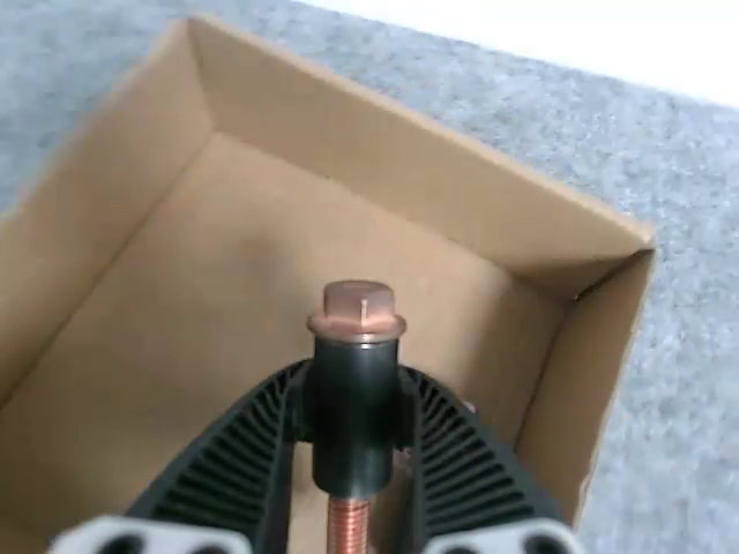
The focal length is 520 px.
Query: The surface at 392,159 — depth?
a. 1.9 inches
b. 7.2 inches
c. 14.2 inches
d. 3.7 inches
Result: b
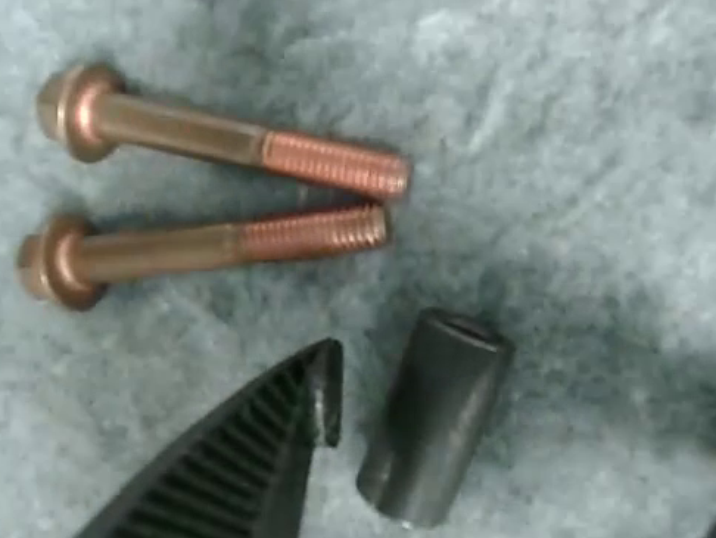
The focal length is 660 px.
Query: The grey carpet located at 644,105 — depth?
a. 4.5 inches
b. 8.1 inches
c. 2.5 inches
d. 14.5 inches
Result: a
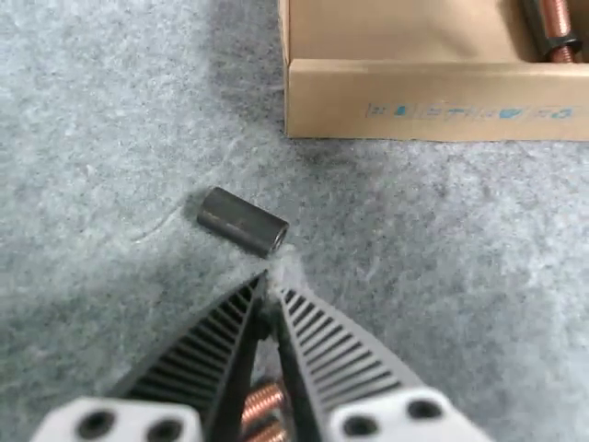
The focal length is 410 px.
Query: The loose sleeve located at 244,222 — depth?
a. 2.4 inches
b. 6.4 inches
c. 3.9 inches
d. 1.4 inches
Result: b
